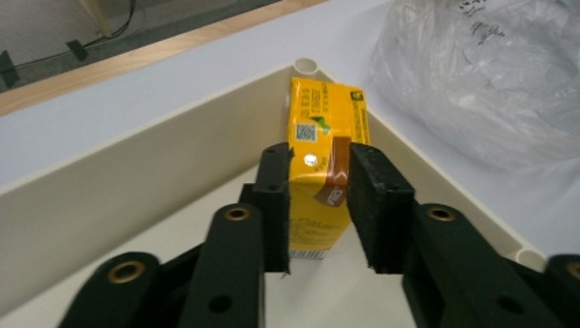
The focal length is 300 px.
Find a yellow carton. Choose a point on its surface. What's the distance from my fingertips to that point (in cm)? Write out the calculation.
Where the fingertips would meet: pixel (316, 169), depth ≈ 11.2 cm
Yellow carton: pixel (328, 125), depth ≈ 13.9 cm
Forward = object depth - fingertip depth = 13.9 - 11.2 = 2.7 cm
Right of the fingertips ≈ 0.8 cm
Down from the fingertips ≈ -2.0 cm
Total distance = √(forward² + right² + down²) = √(2.7² + 0.8² + (-2.0)²) = 3.5 cm
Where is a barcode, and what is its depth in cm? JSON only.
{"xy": [305, 129], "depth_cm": 13.6}
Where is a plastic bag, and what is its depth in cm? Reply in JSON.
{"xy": [506, 37], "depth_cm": 39.3}
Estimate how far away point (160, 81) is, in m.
0.30
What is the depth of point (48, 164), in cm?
23.8
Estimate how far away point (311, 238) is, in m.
0.17
